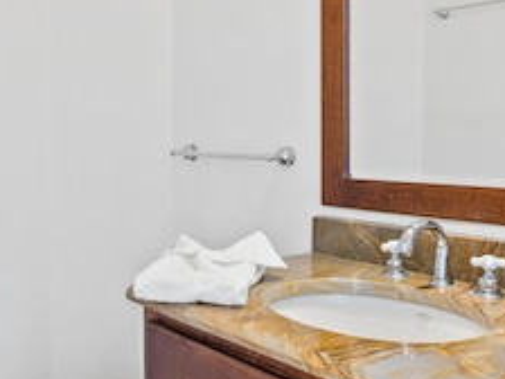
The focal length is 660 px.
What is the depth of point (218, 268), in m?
1.179
